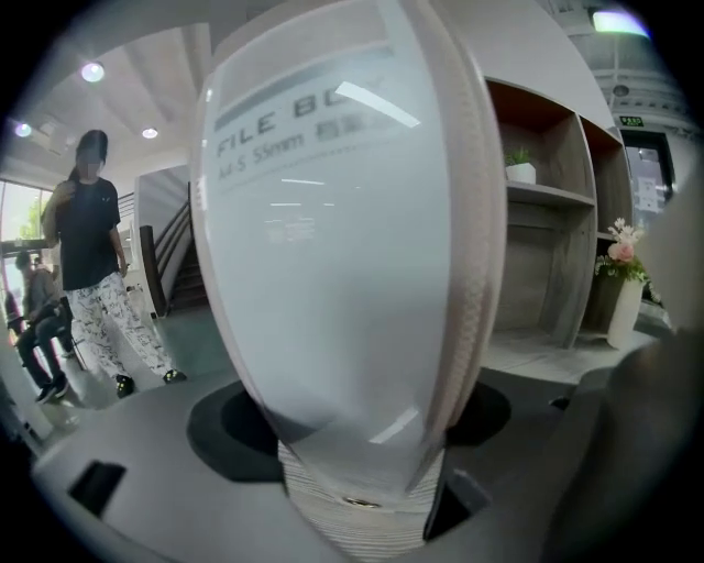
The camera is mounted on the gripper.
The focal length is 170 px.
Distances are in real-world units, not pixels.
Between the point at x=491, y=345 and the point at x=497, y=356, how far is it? Approx. 3.4 cm.
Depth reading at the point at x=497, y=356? Approx. 29.0 cm.
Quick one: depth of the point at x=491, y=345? Approx. 32.0 cm.
